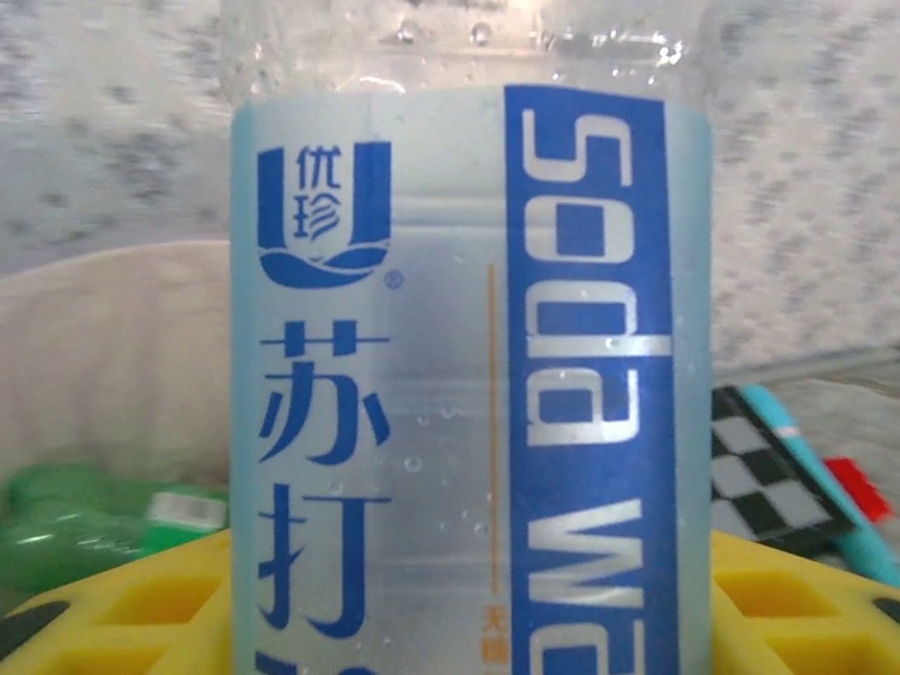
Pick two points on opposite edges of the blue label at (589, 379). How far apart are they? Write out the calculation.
Actual span ~ 1.7 cm
Endpoints: (509, 381), (671, 378)
Apparent span = sqrt((671 - 509)**2 + (381 - 378)**2) = 162 px
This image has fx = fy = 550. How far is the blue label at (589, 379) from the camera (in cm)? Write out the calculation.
Distance from the camera = focal length * actual span / apparent span = 550 * 1.7 / 162 = 5.8 cm
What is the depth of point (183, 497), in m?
0.291
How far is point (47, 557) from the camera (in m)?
0.263
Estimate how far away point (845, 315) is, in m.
0.687
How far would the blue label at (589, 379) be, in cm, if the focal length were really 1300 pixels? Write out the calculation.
Distance from the camera = focal length * actual span / apparent span = 1300 * 1.7 / 162 = 13.6 cm
